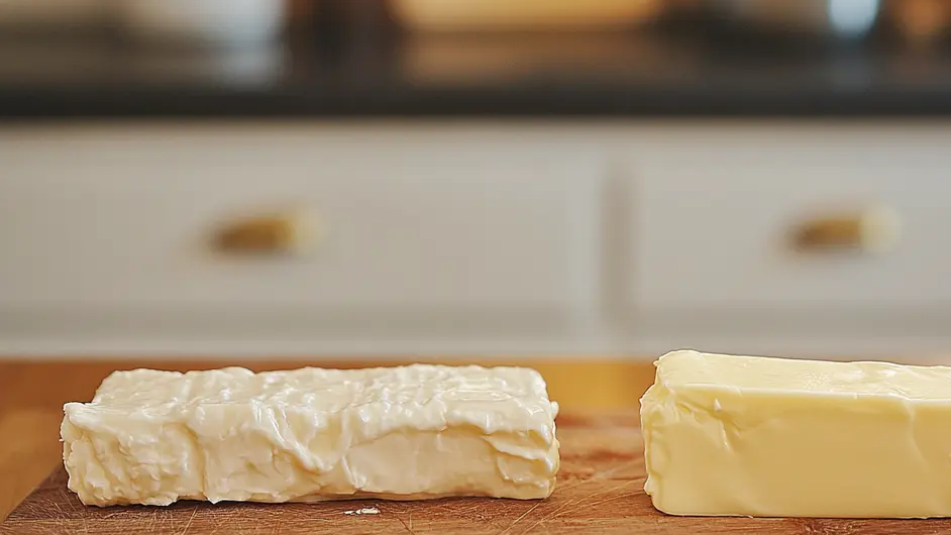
[request] How long is the block of butter at (313, 434), as best you can tell?
[reply] Approximately 123 millimetres
